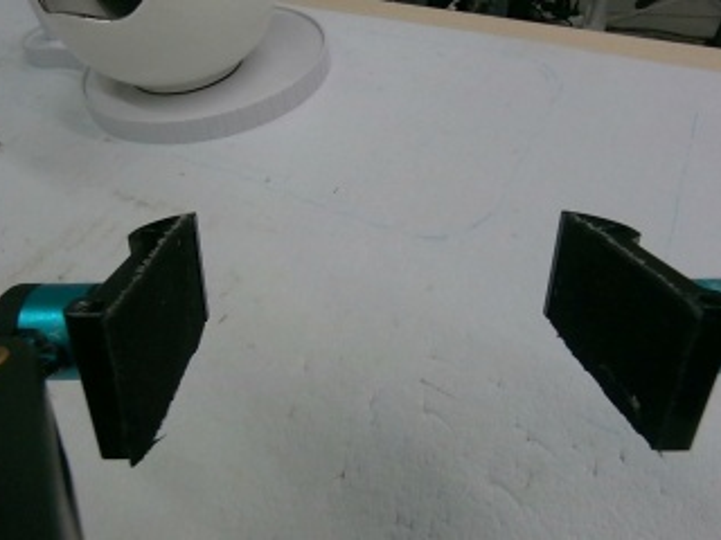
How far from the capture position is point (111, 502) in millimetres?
152

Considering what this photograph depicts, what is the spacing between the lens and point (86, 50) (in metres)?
0.260

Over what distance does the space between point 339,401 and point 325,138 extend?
0.527 ft

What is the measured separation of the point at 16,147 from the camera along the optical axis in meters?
0.293

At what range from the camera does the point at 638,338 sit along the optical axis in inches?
3.29

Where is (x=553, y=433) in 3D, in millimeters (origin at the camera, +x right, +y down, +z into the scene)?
(62, 53, 161)

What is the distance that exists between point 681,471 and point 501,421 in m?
0.053

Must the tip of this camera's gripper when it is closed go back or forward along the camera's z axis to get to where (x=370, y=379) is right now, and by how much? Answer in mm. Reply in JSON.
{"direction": "forward", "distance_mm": 64}

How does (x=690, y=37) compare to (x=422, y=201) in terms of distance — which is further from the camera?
(x=690, y=37)

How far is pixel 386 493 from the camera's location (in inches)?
5.95

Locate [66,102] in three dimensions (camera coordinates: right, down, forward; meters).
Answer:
(-0.203, -0.116, 0.327)

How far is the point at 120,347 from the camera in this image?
72 millimetres

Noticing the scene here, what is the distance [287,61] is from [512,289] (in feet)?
0.687

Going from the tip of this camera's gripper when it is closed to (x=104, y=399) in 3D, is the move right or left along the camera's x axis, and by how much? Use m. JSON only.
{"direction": "left", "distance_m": 0.042}

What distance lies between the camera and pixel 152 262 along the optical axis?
8.6cm

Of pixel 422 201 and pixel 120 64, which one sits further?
pixel 120 64

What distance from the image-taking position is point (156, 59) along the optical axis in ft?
0.839

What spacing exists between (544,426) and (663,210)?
125 mm

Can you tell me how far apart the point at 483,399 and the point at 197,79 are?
234 mm

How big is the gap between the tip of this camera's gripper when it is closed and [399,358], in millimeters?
75

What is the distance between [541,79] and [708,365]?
269mm

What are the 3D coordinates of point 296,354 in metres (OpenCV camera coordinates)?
(-0.025, 0.032, 0.185)

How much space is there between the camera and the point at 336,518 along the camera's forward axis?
0.147 m

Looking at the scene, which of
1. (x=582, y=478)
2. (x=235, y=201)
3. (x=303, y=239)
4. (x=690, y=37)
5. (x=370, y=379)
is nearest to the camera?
(x=582, y=478)

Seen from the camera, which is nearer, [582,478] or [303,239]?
[582,478]

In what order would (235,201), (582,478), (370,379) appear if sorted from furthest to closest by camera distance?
(235,201), (370,379), (582,478)

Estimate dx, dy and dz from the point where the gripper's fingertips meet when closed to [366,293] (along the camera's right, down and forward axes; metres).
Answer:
(-0.001, 0.003, 0.090)
